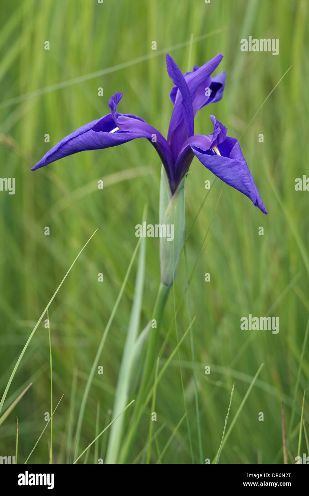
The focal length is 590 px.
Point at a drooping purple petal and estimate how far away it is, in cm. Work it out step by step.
Location: (109, 137)
Edges: (32, 167), (161, 135)
Apparent size = √((161 − 32)² + (167 − 135)²) = 133 px
Real size ≈ 6.4 cm
Distance from the camera = focal length × real size / apparent size = 590 × 6.4 / 133 = 28.4 cm
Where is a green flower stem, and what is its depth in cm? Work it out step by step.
Location: (147, 369)
Edges: (124, 462), (166, 286)
Apparent size = √((166 − 124)² + (462 − 286)²) = 181 px
Real size ≈ 9.2 cm
Distance from the camera = focal length × real size / apparent size = 590 × 9.2 / 181 = 30.0 cm
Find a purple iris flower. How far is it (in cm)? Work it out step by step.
Location: (178, 133)
Edges: (51, 148), (237, 141)
Apparent size = √((237 − 51)² + (148 − 141)²) = 186 px
Real size ≈ 9.2 cm
Distance from the camera = focal length × real size / apparent size = 590 × 9.2 / 186 = 29.2 cm
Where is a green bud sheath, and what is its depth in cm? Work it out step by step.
Location: (175, 227)
Edges: (162, 165), (169, 286)
Apparent size = √((169 − 162)² + (286 − 165)²) = 121 px
Real size ≈ 6.1 cm
Distance from the camera = focal length × real size / apparent size = 590 × 6.1 / 121 = 29.7 cm
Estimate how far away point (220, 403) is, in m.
0.442
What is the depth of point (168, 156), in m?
0.302
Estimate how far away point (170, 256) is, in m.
0.303
